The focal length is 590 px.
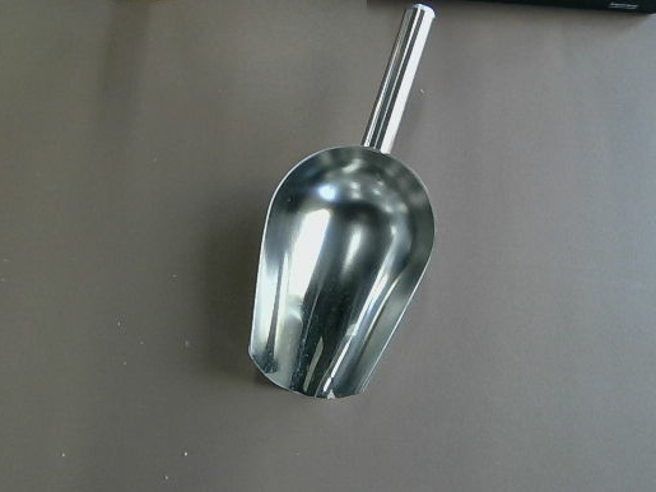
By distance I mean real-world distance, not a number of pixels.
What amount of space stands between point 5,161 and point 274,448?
250 millimetres

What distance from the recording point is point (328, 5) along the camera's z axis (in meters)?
0.41

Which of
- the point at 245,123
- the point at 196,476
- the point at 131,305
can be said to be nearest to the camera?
the point at 196,476

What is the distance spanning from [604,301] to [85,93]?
0.36 meters

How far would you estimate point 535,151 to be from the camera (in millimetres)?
388

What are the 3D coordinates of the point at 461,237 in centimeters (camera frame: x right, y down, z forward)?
(8.5, -0.5, 37.4)

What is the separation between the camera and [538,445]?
34.6 cm

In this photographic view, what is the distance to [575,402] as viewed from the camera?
13.86 inches

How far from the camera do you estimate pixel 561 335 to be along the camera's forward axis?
1.184 feet

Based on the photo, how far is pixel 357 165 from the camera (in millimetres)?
341

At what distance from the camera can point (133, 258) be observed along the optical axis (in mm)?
369

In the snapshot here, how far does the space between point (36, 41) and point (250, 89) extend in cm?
15.1

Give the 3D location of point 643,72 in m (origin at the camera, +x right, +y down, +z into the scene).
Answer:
(0.218, -0.120, 0.403)

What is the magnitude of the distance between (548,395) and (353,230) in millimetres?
153

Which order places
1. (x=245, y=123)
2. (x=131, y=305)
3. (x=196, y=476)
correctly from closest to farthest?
1. (x=196, y=476)
2. (x=131, y=305)
3. (x=245, y=123)

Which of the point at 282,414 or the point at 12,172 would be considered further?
the point at 12,172

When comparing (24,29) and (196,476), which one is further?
(24,29)

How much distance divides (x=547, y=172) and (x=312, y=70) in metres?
0.17

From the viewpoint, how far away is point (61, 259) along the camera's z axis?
368 mm

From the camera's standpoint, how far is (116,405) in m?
0.35

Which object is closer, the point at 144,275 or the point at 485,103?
the point at 144,275

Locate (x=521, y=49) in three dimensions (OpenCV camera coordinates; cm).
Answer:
(13.4, -13.6, 40.5)

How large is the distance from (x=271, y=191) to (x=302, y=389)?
126 millimetres
